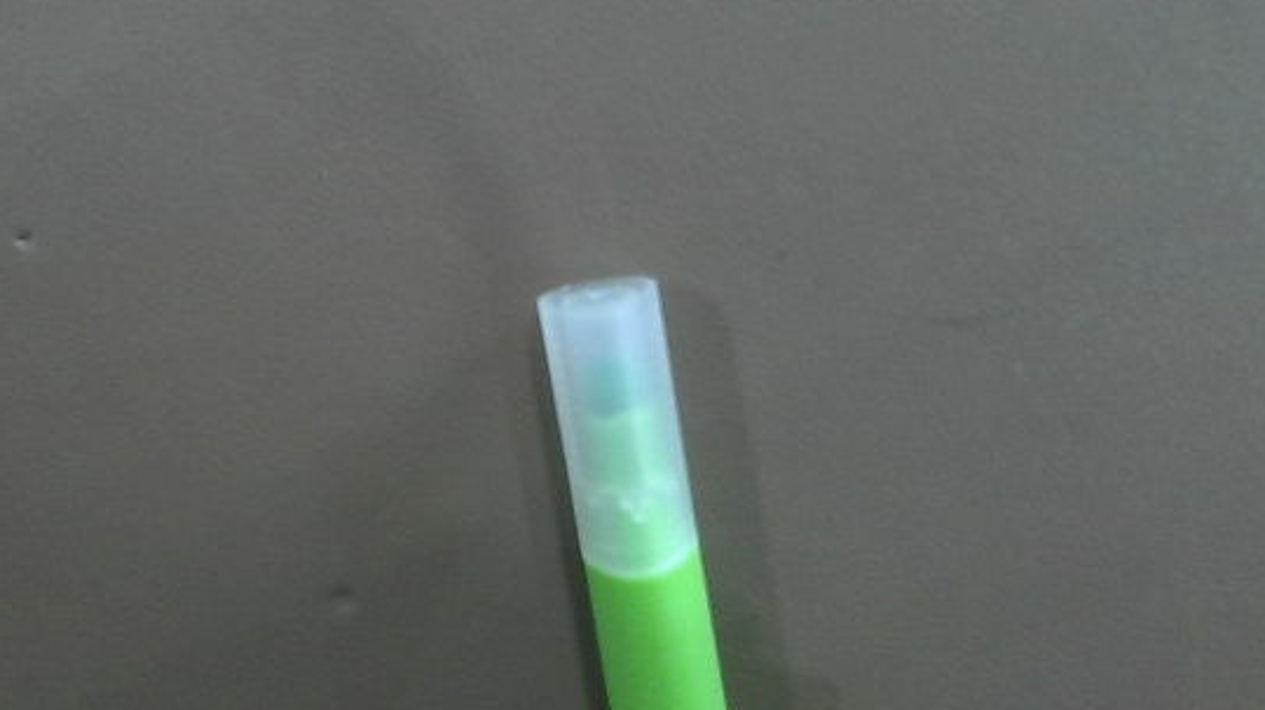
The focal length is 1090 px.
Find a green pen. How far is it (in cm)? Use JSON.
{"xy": [600, 329], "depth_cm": 13.8}
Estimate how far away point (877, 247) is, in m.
0.15
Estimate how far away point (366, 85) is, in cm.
14.5
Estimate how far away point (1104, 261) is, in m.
0.15
